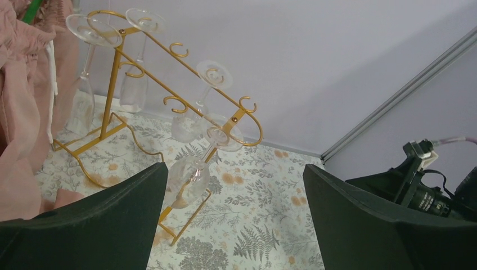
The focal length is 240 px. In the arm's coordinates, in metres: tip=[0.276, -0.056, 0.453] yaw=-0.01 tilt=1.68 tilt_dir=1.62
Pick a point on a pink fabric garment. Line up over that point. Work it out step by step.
Pink fabric garment: at (25, 92)
Spot straight below the gripper: below the image
Offset right in the image ≈ -0.157 m
Offset up in the image ≈ 0.071 m
Image right, in the arm's axes = (cos(yaw), sin(yaw)) = (cos(-0.01), sin(-0.01)) = (1.000, -0.010)
Image up, in the arm's axes = (-sin(yaw), cos(yaw)) = (0.010, 1.000)
Move = offset right × image right + offset up × image up = -0.157 × (1.000, -0.010) + 0.071 × (0.010, 1.000) = (-0.156, 0.073) m
Goal = tip + move = (0.276, -0.056) + (-0.156, 0.073) = (0.120, 0.017) m
Length of the move = √((-0.156)² + 0.073²) = 0.172 m
Lined up before moving (within 0.02 m)? 0.172 ≥ 0.02, so no
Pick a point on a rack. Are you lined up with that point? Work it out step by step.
Rack: at (242, 111)
Spot straight below the gripper: below the image
Offset right in the image ≈ 0.068 m
Offset up in the image ≈ 0.231 m
Image right, in the arm's axes = (cos(yaw), sin(yaw)) = (cos(-0.01), sin(-0.01)) = (1.000, -0.010)
Image up, in the arm's axes = (-sin(yaw), cos(yaw)) = (0.010, 1.000)
Move = offset right × image right + offset up × image up = 0.068 × (1.000, -0.010) + 0.231 × (0.010, 1.000) = (0.070, 0.230) m
Goal = tip + move = (0.276, -0.056) + (0.070, 0.230) = (0.346, 0.174) m
Length of the move = √(0.070² + 0.230²) = 0.240 m
Lined up (within 0.02 m)? 0.240 ≥ 0.02, so no
